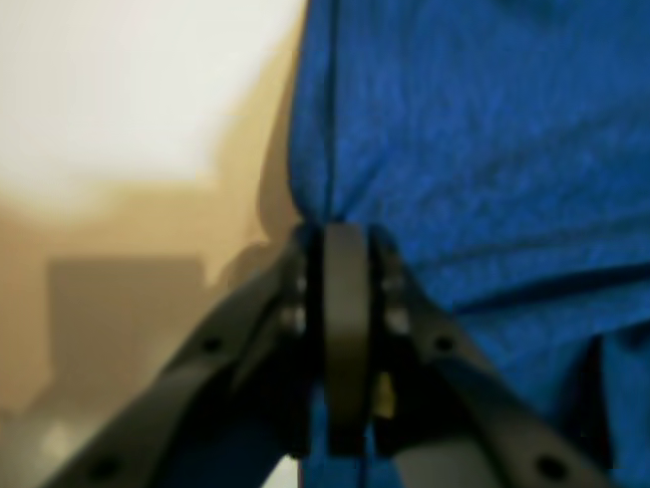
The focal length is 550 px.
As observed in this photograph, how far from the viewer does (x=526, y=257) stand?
0.464 ft

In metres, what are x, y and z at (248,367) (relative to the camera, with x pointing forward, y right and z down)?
(0.081, -0.011, 0.019)

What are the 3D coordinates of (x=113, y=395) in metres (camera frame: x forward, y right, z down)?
(0.158, -0.062, 0.045)

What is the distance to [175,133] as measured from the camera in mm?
148

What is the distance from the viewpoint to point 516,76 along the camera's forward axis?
0.494 feet

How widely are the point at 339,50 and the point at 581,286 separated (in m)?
0.088

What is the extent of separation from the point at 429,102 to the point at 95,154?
9.1 cm

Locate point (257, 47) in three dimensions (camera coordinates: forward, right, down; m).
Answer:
(0.144, -0.017, -0.049)

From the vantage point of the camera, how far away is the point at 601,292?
14.2 centimetres

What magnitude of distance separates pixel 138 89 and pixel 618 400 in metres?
0.156

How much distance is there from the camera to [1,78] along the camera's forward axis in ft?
0.495

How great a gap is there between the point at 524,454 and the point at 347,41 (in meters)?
0.113

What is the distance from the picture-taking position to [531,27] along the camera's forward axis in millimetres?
149

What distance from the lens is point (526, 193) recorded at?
0.142m

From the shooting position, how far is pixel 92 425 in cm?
15.9

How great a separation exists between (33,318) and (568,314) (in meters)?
0.150

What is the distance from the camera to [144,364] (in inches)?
6.16

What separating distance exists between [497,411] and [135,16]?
0.131 meters
